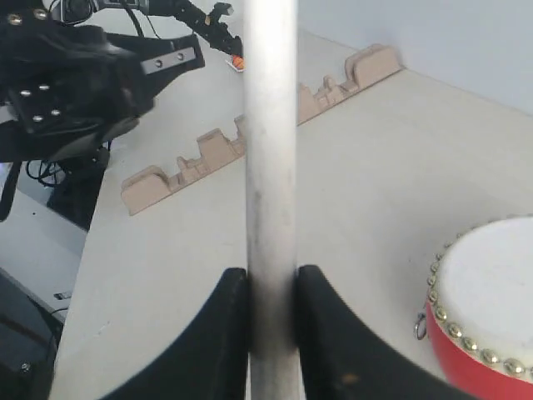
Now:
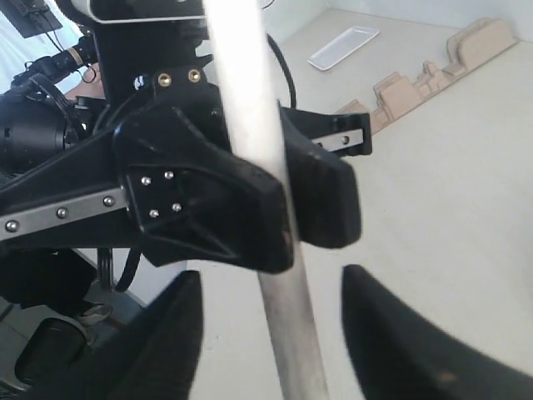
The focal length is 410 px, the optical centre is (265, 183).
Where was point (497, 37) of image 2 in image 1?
[385, 63]
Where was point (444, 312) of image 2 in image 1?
hidden
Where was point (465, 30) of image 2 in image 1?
[361, 53]
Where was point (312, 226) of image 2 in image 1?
moved
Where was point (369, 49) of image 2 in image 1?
hidden
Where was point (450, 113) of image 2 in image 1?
[341, 125]
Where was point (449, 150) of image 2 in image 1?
[336, 157]
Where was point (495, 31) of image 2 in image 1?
[384, 57]
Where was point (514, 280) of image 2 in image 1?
[370, 270]
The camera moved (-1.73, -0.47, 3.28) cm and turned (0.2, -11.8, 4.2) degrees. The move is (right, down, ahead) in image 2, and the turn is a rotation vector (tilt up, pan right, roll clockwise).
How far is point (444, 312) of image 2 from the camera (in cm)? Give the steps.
Match in image 1: hidden, so can't triangulate
Depth ~ 39.0 cm
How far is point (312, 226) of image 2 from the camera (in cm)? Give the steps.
Match in image 1: it moved, so can't triangulate
Depth ~ 11.2 cm
